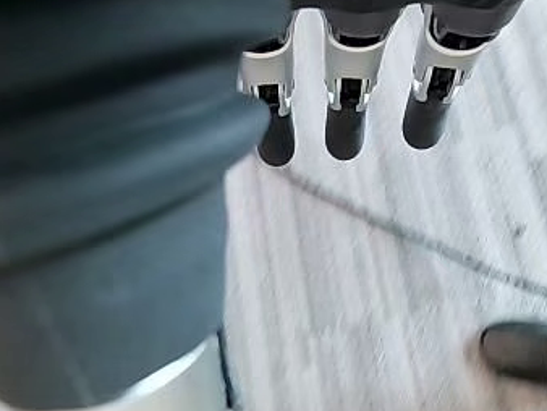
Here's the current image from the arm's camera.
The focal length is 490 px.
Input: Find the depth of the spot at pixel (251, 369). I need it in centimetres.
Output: 60.8 centimetres
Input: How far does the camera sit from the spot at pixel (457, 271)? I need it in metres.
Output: 0.532 metres
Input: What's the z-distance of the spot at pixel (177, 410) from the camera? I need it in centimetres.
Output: 7.3 centimetres
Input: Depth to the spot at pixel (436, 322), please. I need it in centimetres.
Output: 53.3 centimetres
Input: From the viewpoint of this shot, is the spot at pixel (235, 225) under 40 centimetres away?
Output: no
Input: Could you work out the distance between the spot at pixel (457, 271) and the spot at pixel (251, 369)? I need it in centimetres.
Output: 27.3 centimetres
